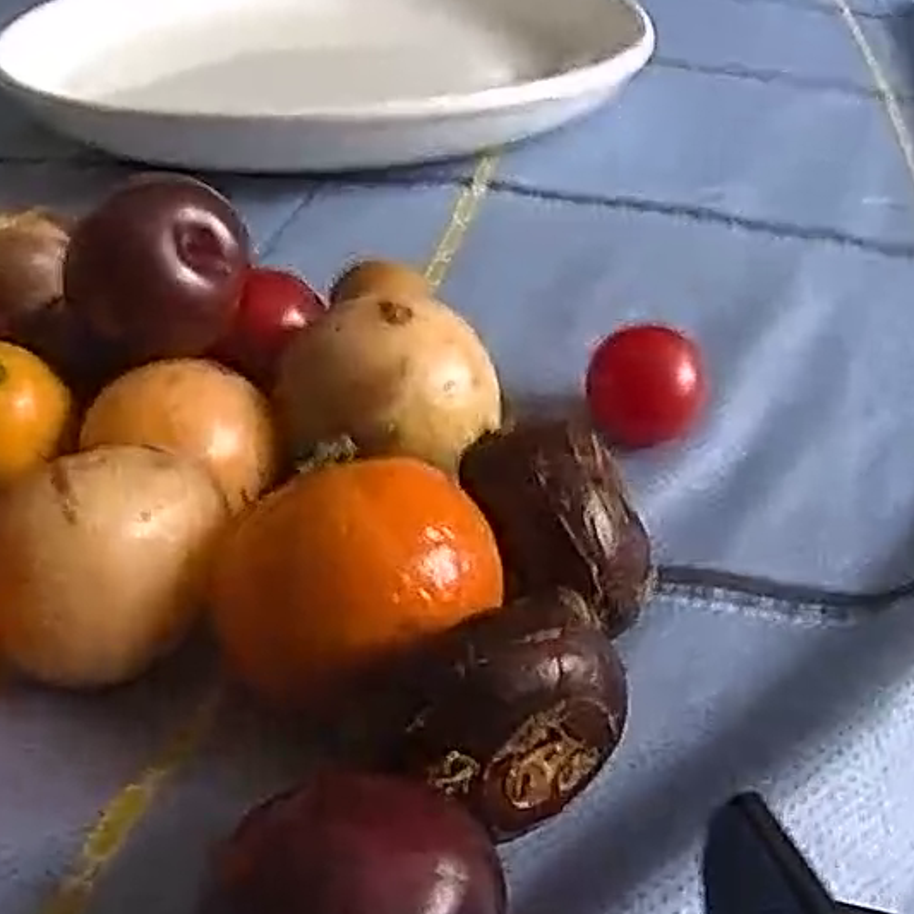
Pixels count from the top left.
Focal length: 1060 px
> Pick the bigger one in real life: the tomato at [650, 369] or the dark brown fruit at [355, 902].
The dark brown fruit.
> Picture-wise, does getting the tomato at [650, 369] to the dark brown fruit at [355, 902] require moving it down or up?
Down.
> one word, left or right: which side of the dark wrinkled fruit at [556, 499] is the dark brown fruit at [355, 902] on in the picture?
Left.
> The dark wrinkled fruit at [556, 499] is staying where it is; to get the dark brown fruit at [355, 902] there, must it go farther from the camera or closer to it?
Farther.
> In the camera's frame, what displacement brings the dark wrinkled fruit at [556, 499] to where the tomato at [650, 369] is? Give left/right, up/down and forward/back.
Right by 0.031 meters, up by 0.029 meters, forward by 0.050 meters.
